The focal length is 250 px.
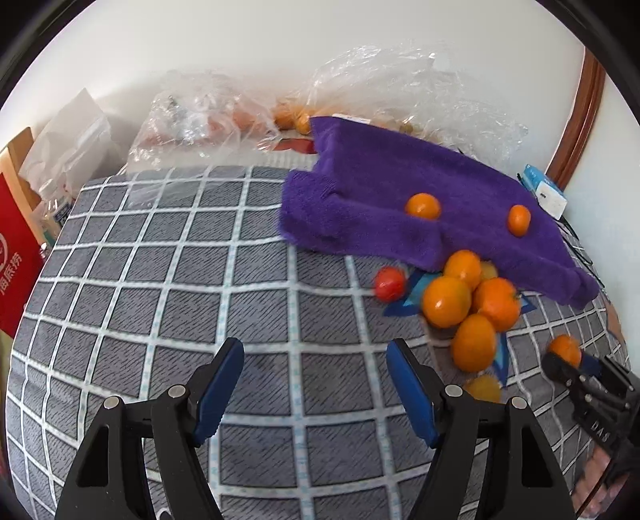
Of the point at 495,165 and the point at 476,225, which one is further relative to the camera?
the point at 495,165

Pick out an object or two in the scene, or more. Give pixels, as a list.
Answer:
- red box (15, 264)
- white wall (281, 36)

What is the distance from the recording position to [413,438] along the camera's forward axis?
10.4 centimetres

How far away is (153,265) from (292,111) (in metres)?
0.309

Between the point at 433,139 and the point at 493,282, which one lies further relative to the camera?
the point at 433,139

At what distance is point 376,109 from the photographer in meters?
0.323

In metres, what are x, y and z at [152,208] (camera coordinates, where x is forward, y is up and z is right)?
(0.182, 0.062, -0.150)

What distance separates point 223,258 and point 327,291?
0.075 metres

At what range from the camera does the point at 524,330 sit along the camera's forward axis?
155 mm

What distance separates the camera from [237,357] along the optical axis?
0.099m

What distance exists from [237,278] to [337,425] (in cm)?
10.6

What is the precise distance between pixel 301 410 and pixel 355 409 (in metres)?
0.028

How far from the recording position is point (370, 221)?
155 millimetres

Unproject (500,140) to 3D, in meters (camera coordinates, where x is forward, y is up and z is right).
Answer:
(0.319, 0.263, 0.357)

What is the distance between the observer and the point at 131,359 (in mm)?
108

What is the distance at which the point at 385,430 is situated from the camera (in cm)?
10.7

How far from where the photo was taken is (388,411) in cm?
11.3

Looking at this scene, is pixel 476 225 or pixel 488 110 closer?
pixel 476 225
